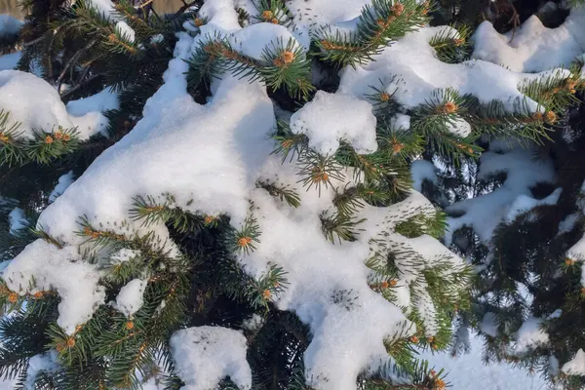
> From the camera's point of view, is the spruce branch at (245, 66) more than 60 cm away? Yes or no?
Yes.
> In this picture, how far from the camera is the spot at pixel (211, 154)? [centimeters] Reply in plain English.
Depth: 100.0 cm.
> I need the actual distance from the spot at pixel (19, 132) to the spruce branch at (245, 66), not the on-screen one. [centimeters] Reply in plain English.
Just about 30.2 cm.
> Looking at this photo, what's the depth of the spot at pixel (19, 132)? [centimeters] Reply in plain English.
The depth is 99.7 cm.
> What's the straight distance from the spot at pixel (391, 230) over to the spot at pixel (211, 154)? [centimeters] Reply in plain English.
Best guess: 28.3 cm.
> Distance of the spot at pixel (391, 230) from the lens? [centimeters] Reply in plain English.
It's about 109.8 cm away.
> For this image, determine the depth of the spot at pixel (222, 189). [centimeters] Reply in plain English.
Close to 99.8 cm.
